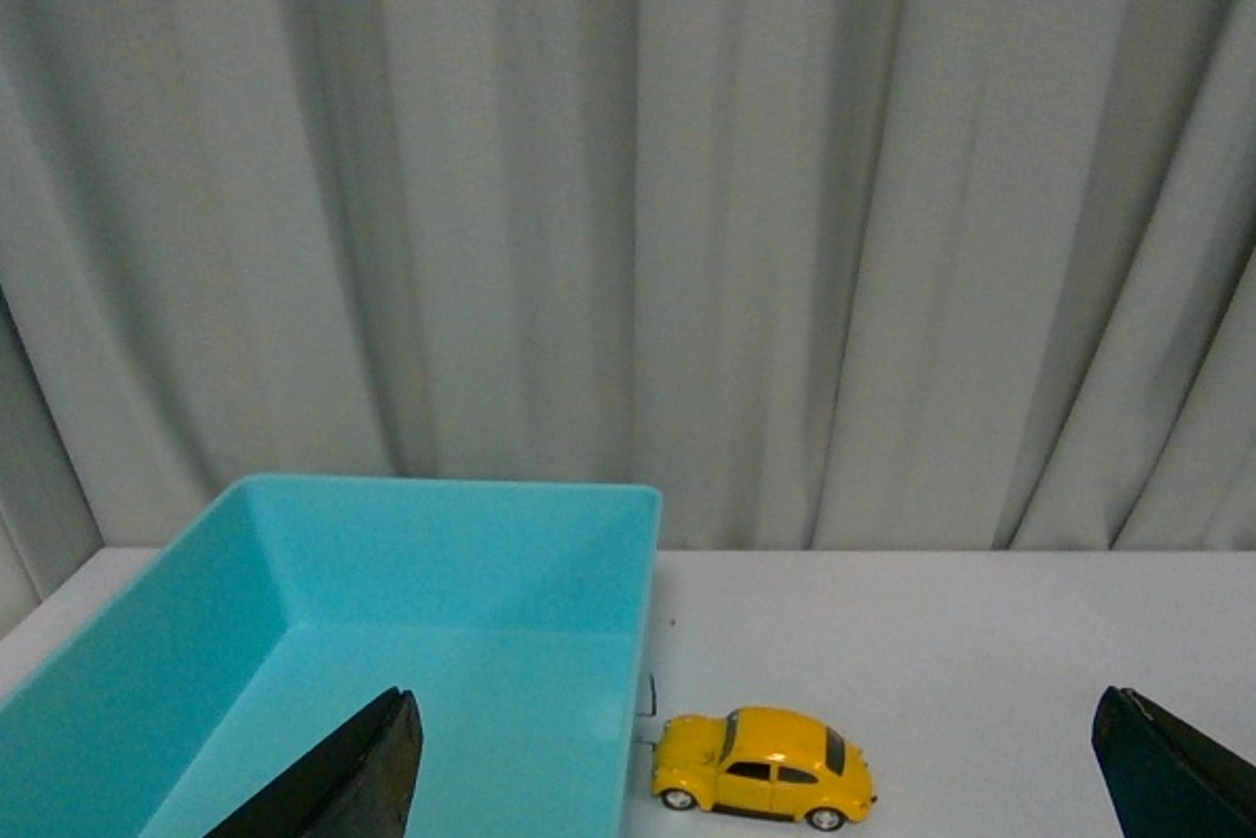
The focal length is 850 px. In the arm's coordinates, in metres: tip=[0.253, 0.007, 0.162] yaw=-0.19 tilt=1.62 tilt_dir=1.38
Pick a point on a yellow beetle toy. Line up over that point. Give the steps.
Yellow beetle toy: pixel (763, 767)
Spot straight below the gripper: below the picture
Gap right in the picture ~ 0.041 m
Gap up in the picture ~ 0.212 m
Picture right, in the arm's axes = (cos(yaw), sin(yaw)) = (cos(-0.19), sin(-0.19)) = (0.982, -0.189)
Picture up, in the arm's axes = (-sin(yaw), cos(yaw)) = (0.189, 0.982)
Move = gap right * picture right + gap up * picture up = 0.041 * (0.982, -0.189) + 0.212 * (0.189, 0.982) = (0.080, 0.200) m
New position = tip + move = (0.253, 0.007) + (0.080, 0.200) = (0.333, 0.207) m
Distance to move = sqrt(0.080**2 + 0.200**2) = 0.215 m
Lined up to begin with (within 0.02 m)? 0.215 >= 0.02, so no
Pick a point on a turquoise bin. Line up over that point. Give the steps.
Turquoise bin: pixel (438, 636)
Spot straight below the gripper: below the picture
Gap right in the picture ~ -0.143 m
Gap up in the picture ~ 0.341 m
Picture right, in the arm's axes = (cos(yaw), sin(yaw)) = (cos(-0.19), sin(-0.19)) = (0.982, -0.189)
Picture up, in the arm's axes = (-sin(yaw), cos(yaw)) = (0.189, 0.982)
Move = gap right * picture right + gap up * picture up = -0.143 * (0.982, -0.189) + 0.341 * (0.189, 0.982) = (-0.076, 0.362) m
New position = tip + move = (0.253, 0.007) + (-0.076, 0.362) = (0.177, 0.369) m
Distance to move = sqrt((-0.076)**2 + 0.362**2) = 0.370 m
Lined up to begin with (within 0.02 m)? 0.370 >= 0.02, so no
